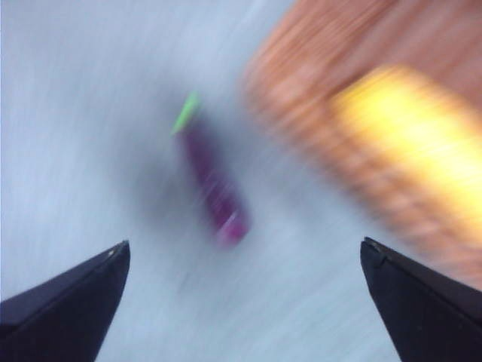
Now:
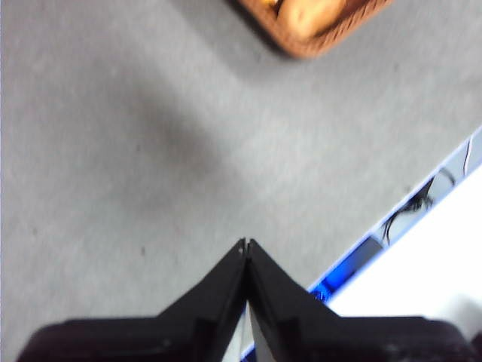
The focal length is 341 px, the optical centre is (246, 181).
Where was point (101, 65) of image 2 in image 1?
[145, 170]
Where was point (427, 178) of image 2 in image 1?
out of view
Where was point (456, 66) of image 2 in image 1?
out of view
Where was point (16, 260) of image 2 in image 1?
out of view
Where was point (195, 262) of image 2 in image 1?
out of view
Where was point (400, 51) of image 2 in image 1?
out of view
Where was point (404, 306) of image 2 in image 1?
out of view
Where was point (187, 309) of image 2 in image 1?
on the gripper
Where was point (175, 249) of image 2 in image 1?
out of view
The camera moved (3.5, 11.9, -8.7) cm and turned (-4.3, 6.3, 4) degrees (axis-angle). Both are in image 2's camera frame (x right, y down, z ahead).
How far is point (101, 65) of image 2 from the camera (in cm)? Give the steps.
Same point in image 1: (145, 170)
Lens distortion: small
With the camera's turn undone = (145, 170) rotated by (4.3, -6.3, -4) degrees = (101, 152)
Shift in y = 152 − 65 = 87 px
Pixels from centre = 152 − 181 = -29 px
Depth = (focal length × move down − pixels from centre × move ahead) ÷ shift = (341 × 11.9 − (-29) × (-8.7)) ÷ 87 = (4057.9 − 252.3) ÷ 87 = 3805.6 ÷ 87 = 43.7 cm
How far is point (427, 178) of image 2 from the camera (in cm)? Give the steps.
Same point in image 1: out of view, so can't triangulate
Depth ≈ 41.6 cm
